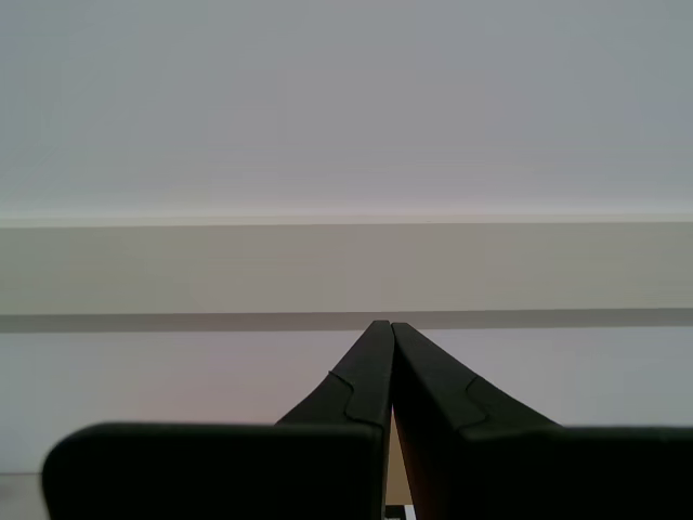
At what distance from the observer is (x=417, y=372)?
76 millimetres

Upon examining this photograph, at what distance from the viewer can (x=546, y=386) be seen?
56.0 cm

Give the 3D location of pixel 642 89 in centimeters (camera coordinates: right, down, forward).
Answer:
(30.5, -18.3, 43.5)

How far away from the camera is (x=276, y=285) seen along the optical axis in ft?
1.615

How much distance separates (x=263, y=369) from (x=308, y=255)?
18.0 centimetres

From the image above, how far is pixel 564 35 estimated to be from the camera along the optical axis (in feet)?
1.377

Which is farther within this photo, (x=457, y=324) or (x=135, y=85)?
(x=457, y=324)

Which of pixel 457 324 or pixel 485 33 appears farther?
pixel 457 324

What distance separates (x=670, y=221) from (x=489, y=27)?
0.957ft

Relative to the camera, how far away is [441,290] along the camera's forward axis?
0.492 meters

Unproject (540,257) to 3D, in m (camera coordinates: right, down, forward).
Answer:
(0.215, -0.007, 0.476)

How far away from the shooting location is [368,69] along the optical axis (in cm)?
43.2

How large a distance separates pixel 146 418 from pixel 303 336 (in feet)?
0.855

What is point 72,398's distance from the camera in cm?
57.9

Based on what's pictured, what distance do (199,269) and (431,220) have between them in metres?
0.271

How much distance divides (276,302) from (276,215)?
0.105m

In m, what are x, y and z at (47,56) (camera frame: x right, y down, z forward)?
(-0.318, -0.215, 0.432)

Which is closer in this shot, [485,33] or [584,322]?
[485,33]

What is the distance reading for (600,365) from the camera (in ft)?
1.794

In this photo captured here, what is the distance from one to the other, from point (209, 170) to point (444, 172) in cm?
26.2

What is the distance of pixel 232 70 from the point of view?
1.424ft
